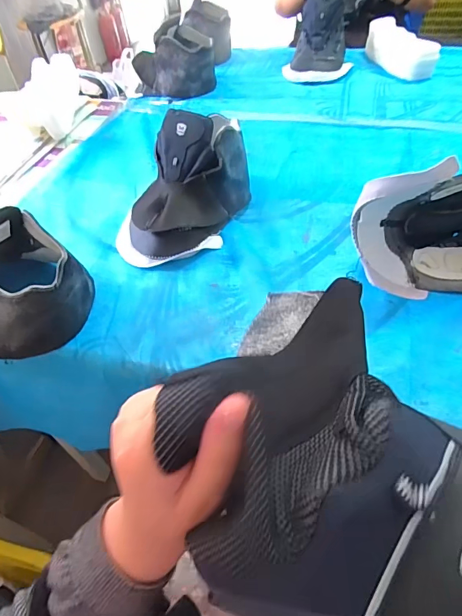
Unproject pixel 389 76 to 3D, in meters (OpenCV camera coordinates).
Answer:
(0.427, -0.625, 1.101)

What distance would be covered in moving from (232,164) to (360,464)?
608mm

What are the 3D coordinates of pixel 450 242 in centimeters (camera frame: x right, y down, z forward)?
(33.3, -10.0, 61.9)

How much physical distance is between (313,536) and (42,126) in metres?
1.085

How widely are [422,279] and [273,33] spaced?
5.305 feet

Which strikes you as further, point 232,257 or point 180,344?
point 232,257

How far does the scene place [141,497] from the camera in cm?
20.2

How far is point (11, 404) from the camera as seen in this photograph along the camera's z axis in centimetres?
73.0

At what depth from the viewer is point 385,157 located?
824 mm

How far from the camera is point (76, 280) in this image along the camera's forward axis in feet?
1.862

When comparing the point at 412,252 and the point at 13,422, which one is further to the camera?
the point at 13,422

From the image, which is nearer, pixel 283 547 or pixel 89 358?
pixel 283 547

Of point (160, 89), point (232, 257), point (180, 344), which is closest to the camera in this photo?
point (180, 344)

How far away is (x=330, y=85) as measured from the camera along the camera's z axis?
3.589 feet

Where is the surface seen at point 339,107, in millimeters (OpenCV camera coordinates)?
(268, -496, 1006)

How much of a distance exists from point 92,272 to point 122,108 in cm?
66.0

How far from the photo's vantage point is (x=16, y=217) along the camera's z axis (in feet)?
1.807

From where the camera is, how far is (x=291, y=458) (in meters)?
0.198

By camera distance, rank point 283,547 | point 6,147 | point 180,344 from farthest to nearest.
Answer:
point 6,147, point 180,344, point 283,547

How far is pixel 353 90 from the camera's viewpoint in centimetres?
106.4

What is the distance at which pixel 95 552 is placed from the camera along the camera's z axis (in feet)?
0.781

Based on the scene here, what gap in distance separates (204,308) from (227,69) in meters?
0.981

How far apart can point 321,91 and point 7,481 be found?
1.314m
